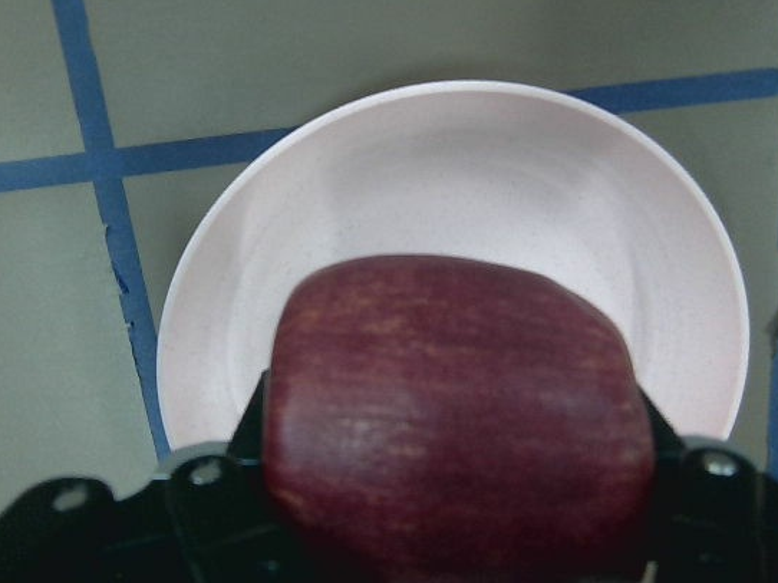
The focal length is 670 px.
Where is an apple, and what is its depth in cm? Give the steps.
Location: (455, 409)
Endpoints: (264, 415), (648, 415)
Apparent span = 648 - 264 = 384 px
True span ≈ 6.7 cm
Depth = focal length × true span / apparent span = 670 × 6.7 / 384 = 11.7 cm
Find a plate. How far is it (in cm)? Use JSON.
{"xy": [497, 165], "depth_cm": 22.7}
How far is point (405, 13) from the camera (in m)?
0.219
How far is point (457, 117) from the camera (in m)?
0.212
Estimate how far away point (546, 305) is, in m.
0.124
